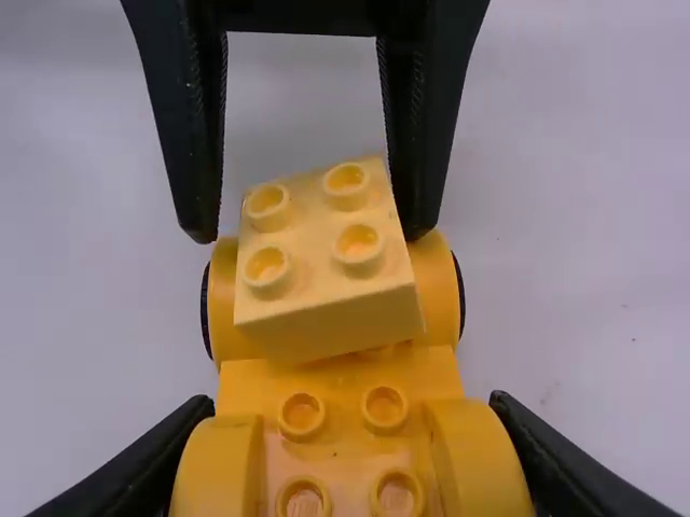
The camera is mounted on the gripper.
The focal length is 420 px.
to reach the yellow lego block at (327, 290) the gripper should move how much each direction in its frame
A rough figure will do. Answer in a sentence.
To touch the yellow lego block at (327, 290), the robot must shift its gripper 0 centimeters left, 4 centimeters up and 1 centimeter back.
